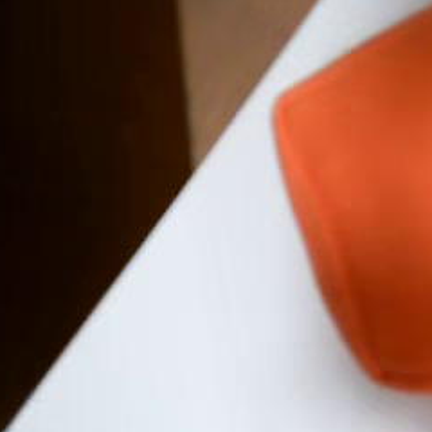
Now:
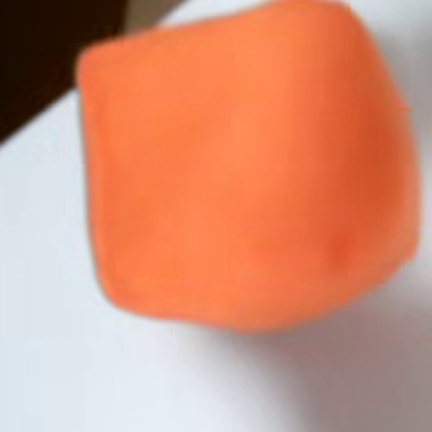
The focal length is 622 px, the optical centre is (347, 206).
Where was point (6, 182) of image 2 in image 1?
[179, 262]
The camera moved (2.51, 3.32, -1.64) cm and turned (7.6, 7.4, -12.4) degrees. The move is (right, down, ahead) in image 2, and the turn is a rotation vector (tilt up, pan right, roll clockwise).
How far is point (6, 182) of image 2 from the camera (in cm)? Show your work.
Match in image 1: (179, 262)
Lens distortion: small
Corrected for the turn = (179, 262) rotated by (-7.6, -7.4, 12.4) degrees = (68, 301)
Parallax in y = 301 - 182 = 119 px
Pixels from centre = 301 - 206 = 95 px
Depth = (focal length * move down - pixels from centre * move ahead) / parallax = (622 * 3.32 - 95 * (-1.64)) / 119 = (2065.04 - (-155.8)) / 119 = 2220.84 / 119 = 18.7 cm
